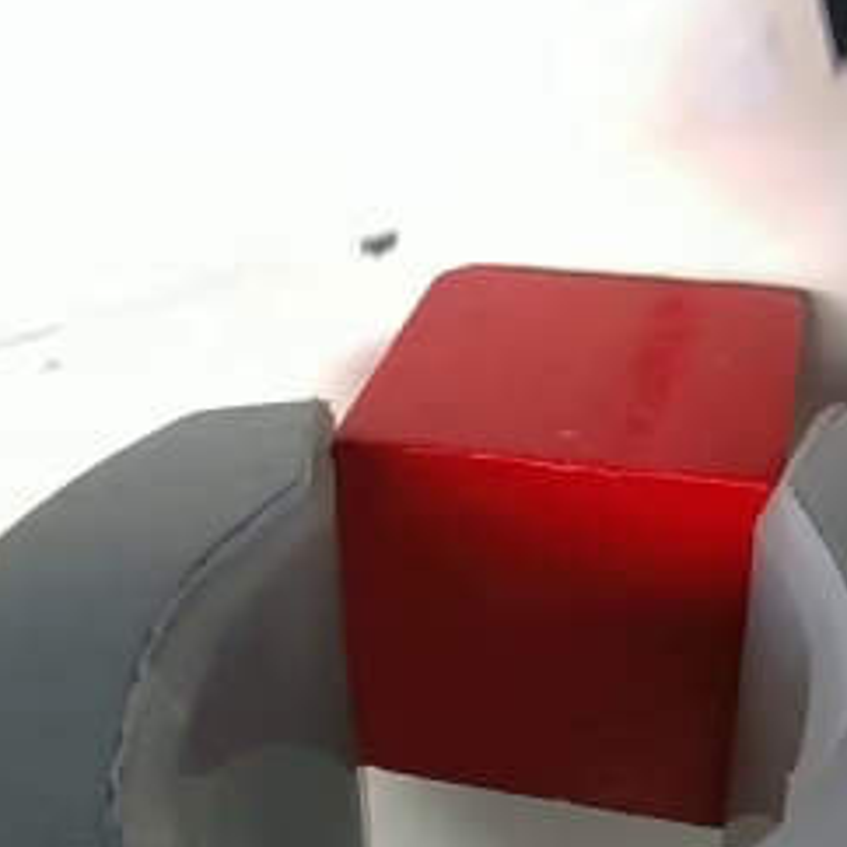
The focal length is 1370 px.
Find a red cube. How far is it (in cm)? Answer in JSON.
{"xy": [575, 544], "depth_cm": 11.6}
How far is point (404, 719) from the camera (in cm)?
13.3
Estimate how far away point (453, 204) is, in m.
0.154
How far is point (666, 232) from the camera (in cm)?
14.7
